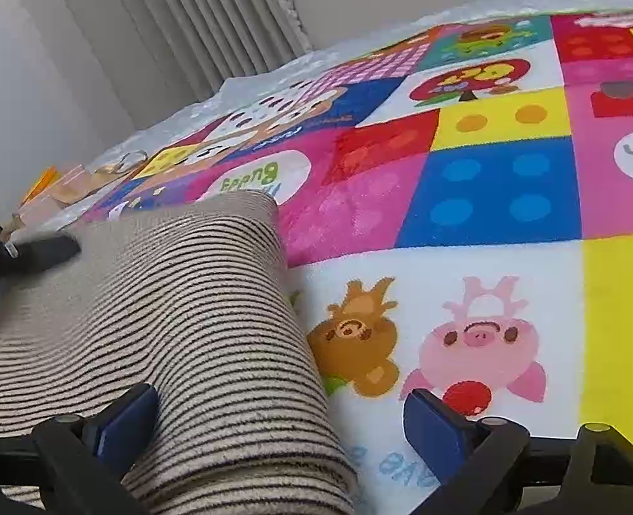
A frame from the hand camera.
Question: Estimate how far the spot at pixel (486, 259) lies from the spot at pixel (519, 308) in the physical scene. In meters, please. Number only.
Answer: 0.038

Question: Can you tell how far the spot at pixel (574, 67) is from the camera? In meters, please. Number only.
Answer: 0.367

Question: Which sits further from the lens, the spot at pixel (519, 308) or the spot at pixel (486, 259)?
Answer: spot at pixel (486, 259)

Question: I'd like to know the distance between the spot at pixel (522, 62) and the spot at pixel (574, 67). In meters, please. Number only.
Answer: 0.072

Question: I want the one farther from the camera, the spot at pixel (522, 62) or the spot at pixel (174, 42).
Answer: spot at pixel (174, 42)

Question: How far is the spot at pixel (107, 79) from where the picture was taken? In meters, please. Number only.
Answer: 1.793

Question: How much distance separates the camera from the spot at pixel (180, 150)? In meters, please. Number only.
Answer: 0.798

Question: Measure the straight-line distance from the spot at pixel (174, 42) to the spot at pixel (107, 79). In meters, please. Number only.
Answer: 0.448

